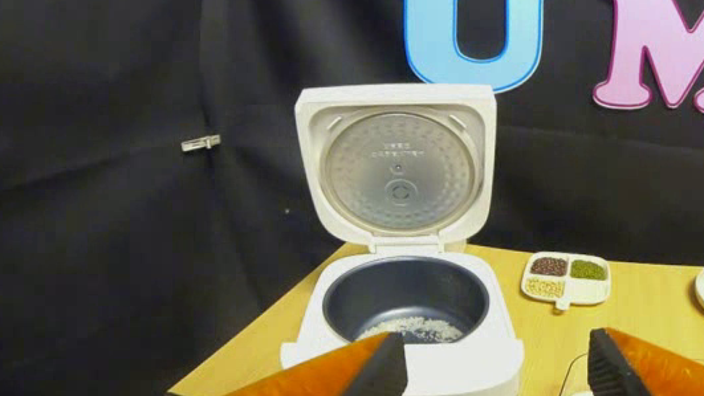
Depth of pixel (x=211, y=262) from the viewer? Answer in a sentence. The depth is 1100 millimeters.
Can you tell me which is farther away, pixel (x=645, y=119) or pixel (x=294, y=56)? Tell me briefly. Pixel (x=294, y=56), I'd say.
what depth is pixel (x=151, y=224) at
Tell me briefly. 951 millimeters.
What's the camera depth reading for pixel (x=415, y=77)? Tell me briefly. About 818 millimeters.
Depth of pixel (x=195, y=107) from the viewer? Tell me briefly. Looks like 988 millimeters.
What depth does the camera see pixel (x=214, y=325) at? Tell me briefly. Somewhere near 1125 millimeters.
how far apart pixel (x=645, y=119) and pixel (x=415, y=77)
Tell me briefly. 467 millimeters
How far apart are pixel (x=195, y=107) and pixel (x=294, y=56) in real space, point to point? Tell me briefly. Roughly 294 millimeters.
